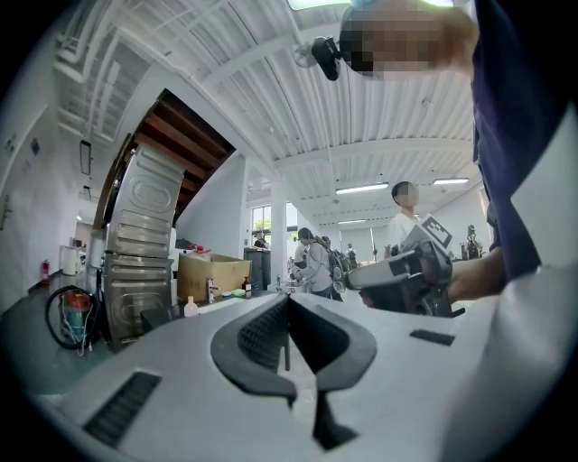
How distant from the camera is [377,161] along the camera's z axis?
230.7 centimetres

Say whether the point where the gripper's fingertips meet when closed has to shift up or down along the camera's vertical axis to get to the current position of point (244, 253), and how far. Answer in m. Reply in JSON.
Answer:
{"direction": "down", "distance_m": 0.286}

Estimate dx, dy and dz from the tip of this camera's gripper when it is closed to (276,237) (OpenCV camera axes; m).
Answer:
(-0.226, 0.101, 2.357)

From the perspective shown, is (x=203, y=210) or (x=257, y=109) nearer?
(x=257, y=109)

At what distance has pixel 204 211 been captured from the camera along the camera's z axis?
201.0 centimetres

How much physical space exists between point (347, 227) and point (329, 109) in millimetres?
4261

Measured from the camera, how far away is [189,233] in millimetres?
2076

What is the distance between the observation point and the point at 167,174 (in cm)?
86.8

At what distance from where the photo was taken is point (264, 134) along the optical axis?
5.891 ft

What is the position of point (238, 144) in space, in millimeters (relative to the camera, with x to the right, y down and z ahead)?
(-693, -1179, 1650)

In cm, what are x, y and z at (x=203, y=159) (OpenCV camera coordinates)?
(-124.5, -103.0, 167.2)

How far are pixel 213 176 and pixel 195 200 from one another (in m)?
0.560

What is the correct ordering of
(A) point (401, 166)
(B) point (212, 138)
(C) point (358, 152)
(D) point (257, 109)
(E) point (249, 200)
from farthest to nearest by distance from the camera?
(E) point (249, 200) → (A) point (401, 166) → (C) point (358, 152) → (B) point (212, 138) → (D) point (257, 109)

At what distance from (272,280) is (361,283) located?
7.734ft

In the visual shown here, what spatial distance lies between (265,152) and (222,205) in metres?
1.090

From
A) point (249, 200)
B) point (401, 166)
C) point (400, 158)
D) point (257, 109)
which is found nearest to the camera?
point (257, 109)

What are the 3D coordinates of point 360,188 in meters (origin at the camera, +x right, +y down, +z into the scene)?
(1.619, -0.929, 2.778)

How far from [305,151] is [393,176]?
236.6cm

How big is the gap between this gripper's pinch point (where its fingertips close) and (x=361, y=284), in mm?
114

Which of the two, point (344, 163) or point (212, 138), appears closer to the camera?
point (212, 138)

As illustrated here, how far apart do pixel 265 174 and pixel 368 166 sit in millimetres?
2163

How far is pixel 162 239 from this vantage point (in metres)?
0.828

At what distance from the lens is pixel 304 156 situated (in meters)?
2.219

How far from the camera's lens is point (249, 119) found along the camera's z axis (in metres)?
1.496

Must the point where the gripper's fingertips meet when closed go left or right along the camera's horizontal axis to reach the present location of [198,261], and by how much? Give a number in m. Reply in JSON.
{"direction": "left", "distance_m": 0.794}

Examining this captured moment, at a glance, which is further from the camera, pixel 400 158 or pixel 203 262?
pixel 400 158

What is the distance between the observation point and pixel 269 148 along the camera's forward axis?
6.861 feet
